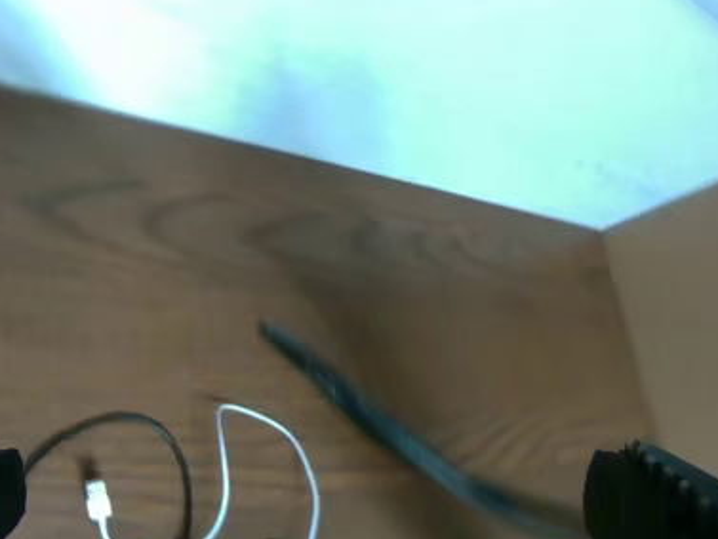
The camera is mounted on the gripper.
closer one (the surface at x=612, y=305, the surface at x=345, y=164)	the surface at x=345, y=164
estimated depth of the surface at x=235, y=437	521 mm
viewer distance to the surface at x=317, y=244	652 mm
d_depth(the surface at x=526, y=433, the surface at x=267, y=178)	136 mm
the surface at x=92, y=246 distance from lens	491 mm
